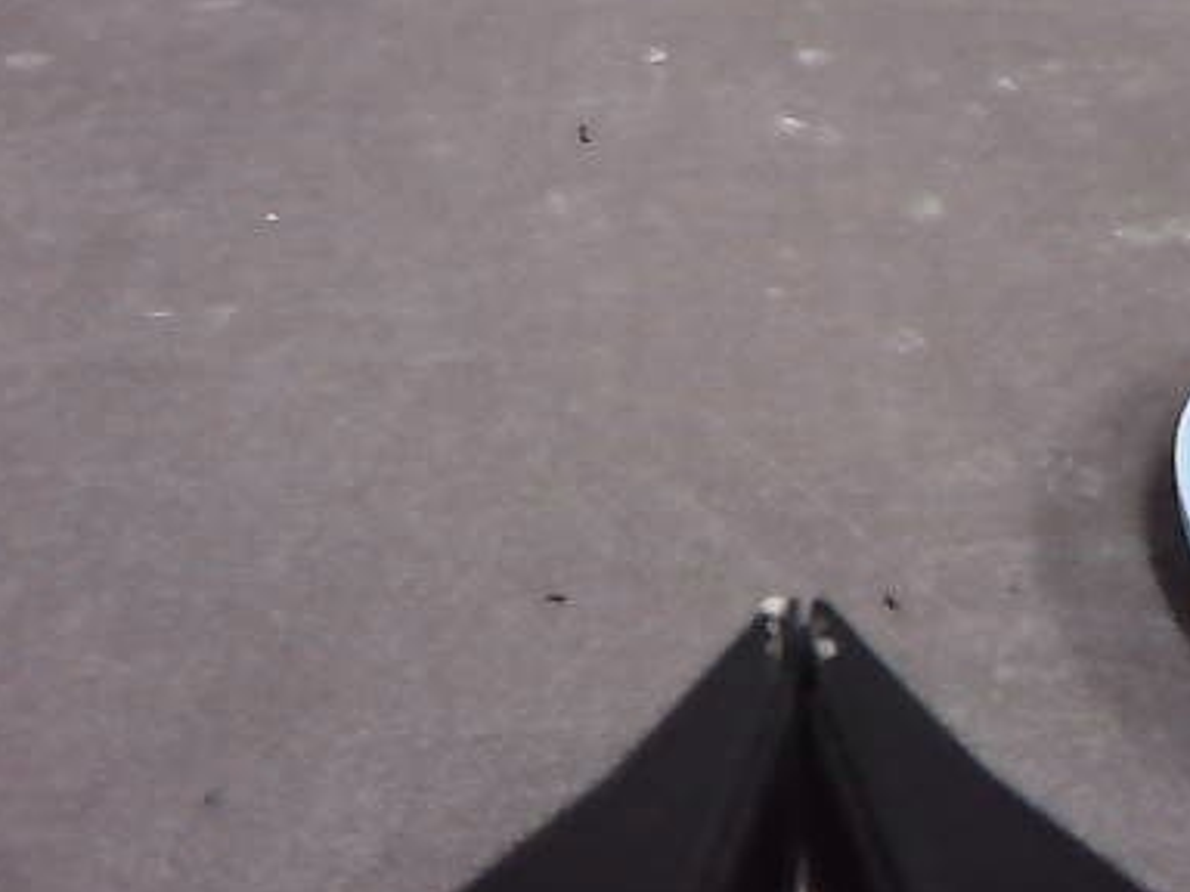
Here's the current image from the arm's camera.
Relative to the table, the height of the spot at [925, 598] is 0.00 metres.
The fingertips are 0.11 metres off the table.
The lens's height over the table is 0.21 metres.
